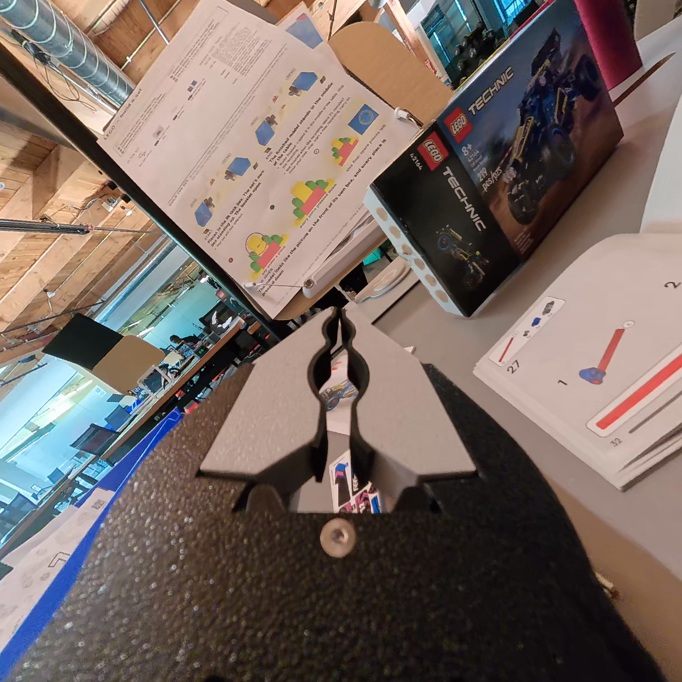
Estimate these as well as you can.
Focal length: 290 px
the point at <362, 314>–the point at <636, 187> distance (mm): 313
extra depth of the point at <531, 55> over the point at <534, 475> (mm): 170
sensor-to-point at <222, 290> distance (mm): 1676
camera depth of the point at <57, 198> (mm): 3709
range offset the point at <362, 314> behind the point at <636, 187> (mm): 227
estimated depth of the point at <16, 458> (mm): 4364
